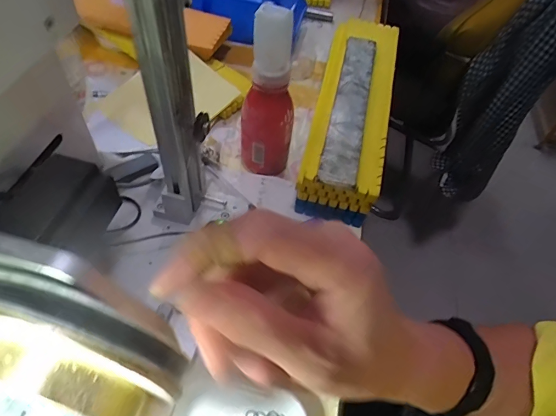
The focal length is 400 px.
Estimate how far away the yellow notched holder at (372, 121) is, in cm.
52.7
